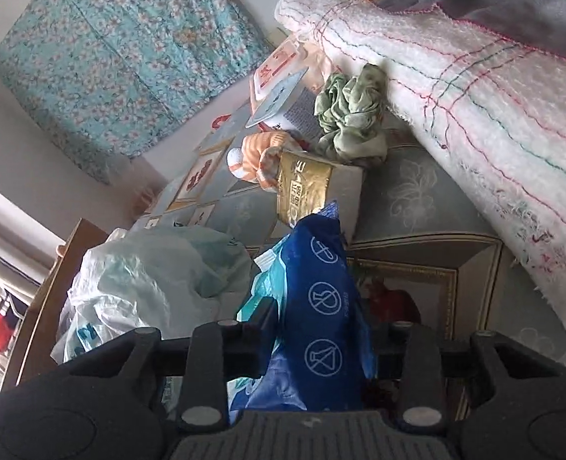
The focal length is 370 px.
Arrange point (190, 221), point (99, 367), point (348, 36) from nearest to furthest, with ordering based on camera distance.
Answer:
point (99, 367), point (348, 36), point (190, 221)

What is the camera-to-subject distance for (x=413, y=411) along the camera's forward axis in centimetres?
6.0

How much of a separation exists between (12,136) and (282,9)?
1.836 metres

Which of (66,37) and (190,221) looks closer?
(190,221)

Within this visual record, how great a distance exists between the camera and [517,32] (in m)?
0.153

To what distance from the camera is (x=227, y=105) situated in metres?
1.890

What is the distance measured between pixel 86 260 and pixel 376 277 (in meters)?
0.249

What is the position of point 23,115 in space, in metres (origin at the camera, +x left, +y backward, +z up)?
(1.514, -1.717, 0.641)

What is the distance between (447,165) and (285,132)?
0.171 m

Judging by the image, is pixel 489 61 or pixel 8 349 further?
pixel 8 349

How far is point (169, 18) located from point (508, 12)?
181.1cm

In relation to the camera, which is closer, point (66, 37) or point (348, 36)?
point (348, 36)

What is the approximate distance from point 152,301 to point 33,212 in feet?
5.438

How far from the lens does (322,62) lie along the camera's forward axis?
35.5 cm

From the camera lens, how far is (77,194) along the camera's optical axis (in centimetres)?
182.3

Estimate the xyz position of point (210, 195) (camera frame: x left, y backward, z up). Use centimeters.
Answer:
(9.8, -49.7, 4.6)

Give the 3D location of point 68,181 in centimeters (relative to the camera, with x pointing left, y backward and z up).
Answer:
(119.0, -182.1, 25.9)

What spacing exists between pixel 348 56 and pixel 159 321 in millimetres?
256

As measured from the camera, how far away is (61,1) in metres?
1.413

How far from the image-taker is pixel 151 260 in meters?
0.267

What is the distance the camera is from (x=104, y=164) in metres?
1.961

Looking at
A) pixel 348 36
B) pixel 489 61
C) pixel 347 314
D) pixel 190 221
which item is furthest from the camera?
pixel 190 221

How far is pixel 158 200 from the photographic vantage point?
697 millimetres
